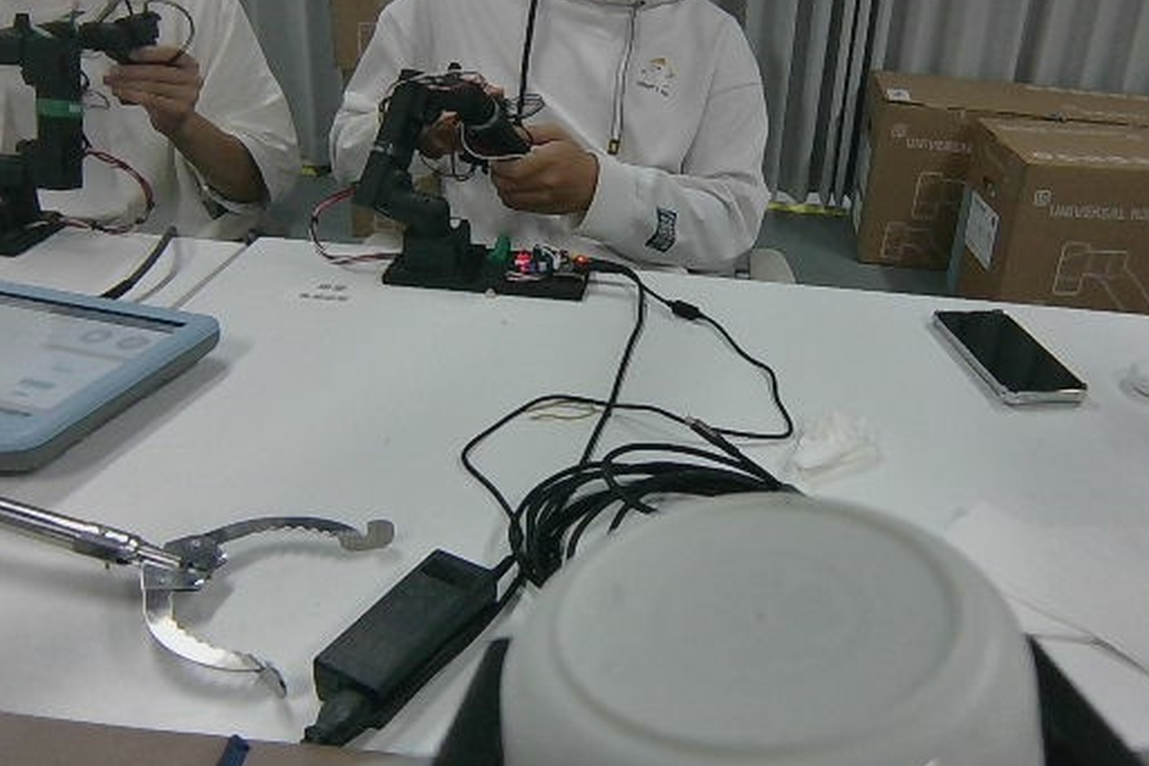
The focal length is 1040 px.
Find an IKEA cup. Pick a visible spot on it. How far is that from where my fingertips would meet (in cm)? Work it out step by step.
Where the fingertips would meet: at (759, 684), depth ≈ 16.0 cm
IKEA cup: at (769, 657), depth ≈ 11.2 cm
Ahead = object depth − fingertip depth = 11.2 − 16.0 = -4.8 cm
Right of the fingertips ≈ -0.3 cm
Down from the fingertips ≈ -2.0 cm
Distance = √(ahead² + right² + down²) = √((-4.8)² + (-0.3)² + (-2.0)²) = 5.2 cm
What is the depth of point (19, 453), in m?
0.690
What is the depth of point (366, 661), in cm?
54.7
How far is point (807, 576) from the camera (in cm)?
12.4
